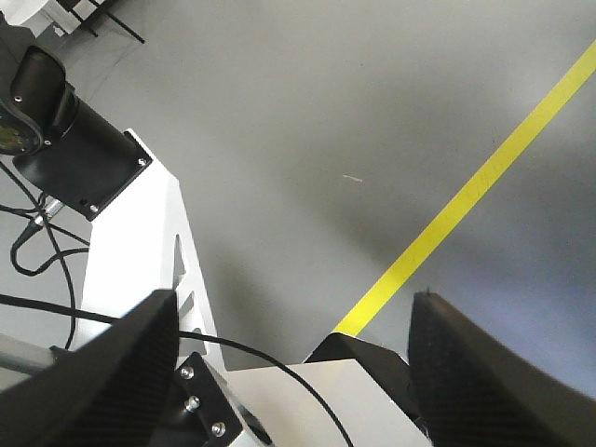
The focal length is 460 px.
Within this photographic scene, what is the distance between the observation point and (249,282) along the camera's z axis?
136.1 cm

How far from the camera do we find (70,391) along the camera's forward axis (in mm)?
71

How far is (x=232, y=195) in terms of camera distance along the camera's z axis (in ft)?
5.306

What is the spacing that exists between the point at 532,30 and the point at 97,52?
108.01 inches

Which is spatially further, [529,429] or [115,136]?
[115,136]

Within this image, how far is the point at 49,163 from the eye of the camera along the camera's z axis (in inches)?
17.40

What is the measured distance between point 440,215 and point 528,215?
0.197m

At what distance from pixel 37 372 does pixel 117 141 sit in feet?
0.786

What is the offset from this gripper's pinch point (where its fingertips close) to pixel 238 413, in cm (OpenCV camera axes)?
(-4.4, 10.8, 19.9)

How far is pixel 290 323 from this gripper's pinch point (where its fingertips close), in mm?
1127

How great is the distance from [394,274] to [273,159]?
2.173 feet

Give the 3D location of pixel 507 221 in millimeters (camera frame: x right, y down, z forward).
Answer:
(477, 19, 1078)

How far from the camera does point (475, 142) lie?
1.229 metres

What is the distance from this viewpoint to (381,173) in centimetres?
133.2

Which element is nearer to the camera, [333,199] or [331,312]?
[331,312]

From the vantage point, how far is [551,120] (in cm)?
116.2

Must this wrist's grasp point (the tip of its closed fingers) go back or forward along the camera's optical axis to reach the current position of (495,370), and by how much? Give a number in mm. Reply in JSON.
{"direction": "back", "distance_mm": 39}

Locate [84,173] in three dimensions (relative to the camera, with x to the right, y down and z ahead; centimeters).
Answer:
(-21.9, -4.0, 46.3)

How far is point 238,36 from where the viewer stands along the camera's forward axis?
88.63 inches

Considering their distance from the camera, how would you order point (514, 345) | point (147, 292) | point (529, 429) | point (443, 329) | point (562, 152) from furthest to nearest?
point (562, 152), point (514, 345), point (147, 292), point (443, 329), point (529, 429)

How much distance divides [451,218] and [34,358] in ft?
3.345

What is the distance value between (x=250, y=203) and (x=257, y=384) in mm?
1092

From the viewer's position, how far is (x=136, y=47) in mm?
2847

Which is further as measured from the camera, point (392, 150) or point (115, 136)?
point (392, 150)

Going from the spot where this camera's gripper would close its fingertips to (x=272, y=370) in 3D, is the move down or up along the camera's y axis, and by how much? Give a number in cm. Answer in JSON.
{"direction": "down", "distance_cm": 15.0}

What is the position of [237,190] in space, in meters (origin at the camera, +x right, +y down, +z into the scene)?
(-0.229, -0.079, 1.619)

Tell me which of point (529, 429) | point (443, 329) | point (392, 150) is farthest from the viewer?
point (392, 150)
